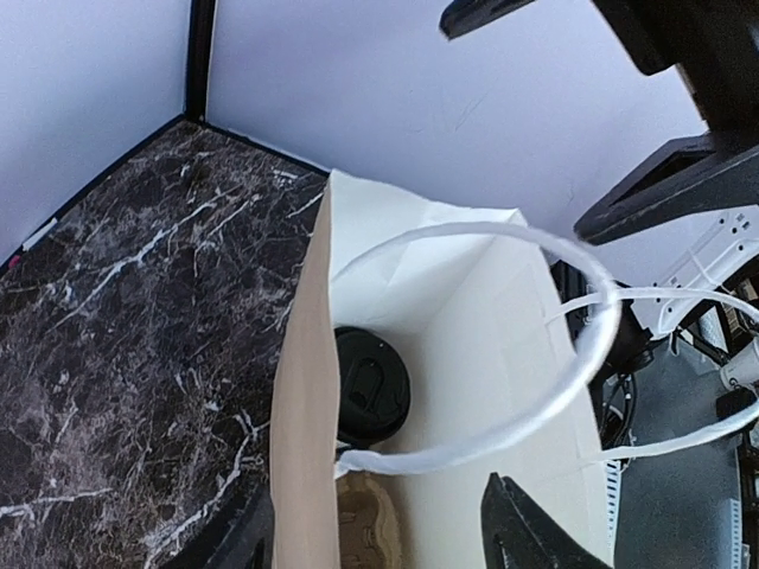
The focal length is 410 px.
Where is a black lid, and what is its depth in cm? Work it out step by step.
Pixel: (375, 394)
Edge pixels: (372, 334), (374, 443)
Size in the image = √((374 - 372)² + (443 - 334)²) = 109 px
Actual size ≈ 8.0 cm
Distance from the camera = focal length · actual size / size in the image = 410 · 8.0 / 109 = 30.1 cm
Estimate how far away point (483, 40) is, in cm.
47.0
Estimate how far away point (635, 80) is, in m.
0.42
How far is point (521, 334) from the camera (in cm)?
22.1
